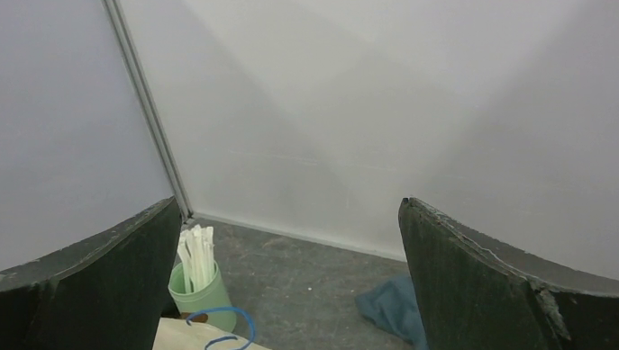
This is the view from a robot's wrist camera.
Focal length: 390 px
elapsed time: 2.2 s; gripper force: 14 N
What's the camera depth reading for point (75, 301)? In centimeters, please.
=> 7.6 centimeters
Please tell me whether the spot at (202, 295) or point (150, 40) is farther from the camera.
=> Point (150, 40)
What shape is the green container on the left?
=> It is round, like a small bucket or cup.
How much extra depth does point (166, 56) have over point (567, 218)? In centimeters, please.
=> 21.5 centimeters
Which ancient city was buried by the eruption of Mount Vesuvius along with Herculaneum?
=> Pompeii
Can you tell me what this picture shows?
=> Between two dark gripper fingers, a grey floor with pale walls holds a light green container of white stick-like items, a cream-coloured item with a blue curved line by it, and a crumpled dark teal cloth.
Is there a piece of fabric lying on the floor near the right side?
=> Yes, there is.
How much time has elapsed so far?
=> The elapsed time is 2.2 s.
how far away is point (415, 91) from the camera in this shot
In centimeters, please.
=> 75.1 centimeters
